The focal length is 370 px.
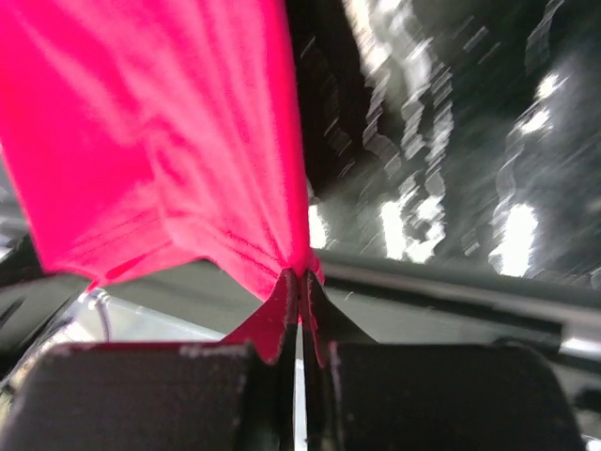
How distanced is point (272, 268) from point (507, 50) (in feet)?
0.391

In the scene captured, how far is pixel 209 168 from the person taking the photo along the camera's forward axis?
7.38 inches

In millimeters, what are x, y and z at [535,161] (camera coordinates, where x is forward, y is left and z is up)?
(132, -84, 25)

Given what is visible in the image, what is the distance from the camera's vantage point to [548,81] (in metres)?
0.113

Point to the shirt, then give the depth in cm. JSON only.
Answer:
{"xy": [160, 141], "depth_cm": 20.1}

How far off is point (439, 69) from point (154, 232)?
17.9cm

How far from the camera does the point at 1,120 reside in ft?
0.645

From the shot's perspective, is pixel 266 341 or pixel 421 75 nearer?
pixel 266 341

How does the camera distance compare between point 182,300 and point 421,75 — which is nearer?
point 421,75

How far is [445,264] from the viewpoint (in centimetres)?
18.6

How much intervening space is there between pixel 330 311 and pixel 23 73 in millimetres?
212

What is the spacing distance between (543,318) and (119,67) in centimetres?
24.9

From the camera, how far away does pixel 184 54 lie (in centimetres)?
16.0

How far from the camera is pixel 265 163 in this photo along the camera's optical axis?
0.509 ft

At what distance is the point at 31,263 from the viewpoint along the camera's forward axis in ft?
0.701

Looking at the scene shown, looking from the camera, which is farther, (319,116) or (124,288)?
(124,288)

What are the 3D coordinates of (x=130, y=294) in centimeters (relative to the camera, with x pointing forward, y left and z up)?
(45.1, 21.4, -8.0)

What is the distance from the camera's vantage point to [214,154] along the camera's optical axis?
180 mm
